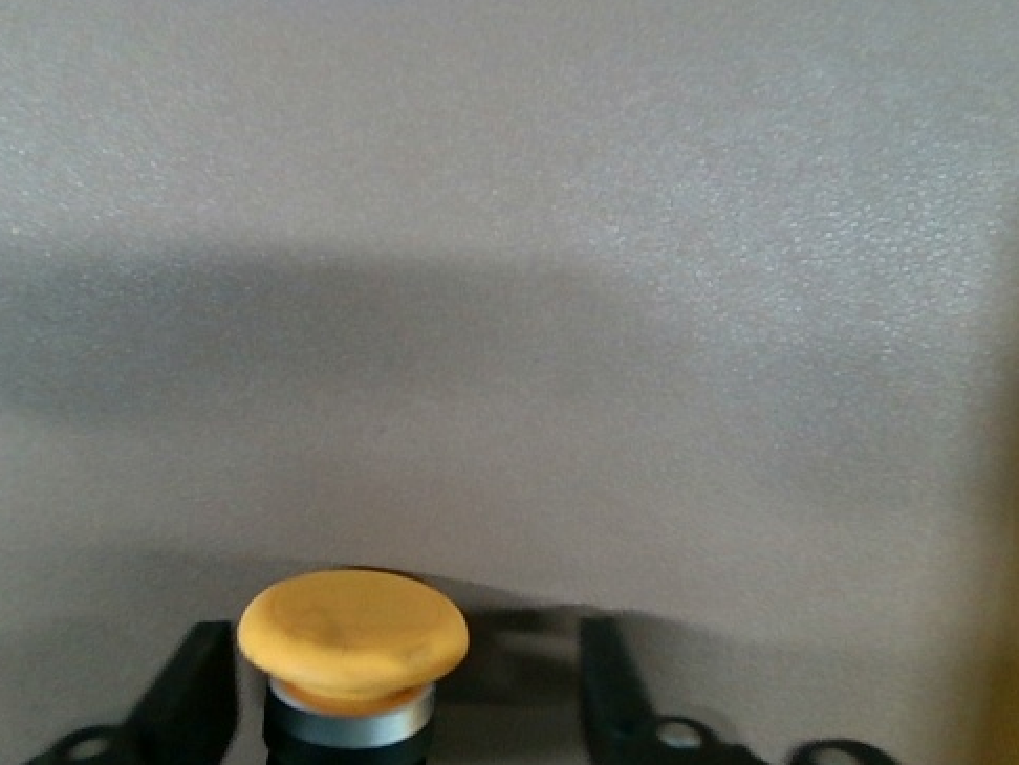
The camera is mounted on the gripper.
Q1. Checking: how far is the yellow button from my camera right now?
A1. 12.8 cm.

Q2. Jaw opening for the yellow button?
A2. 3.7 cm.

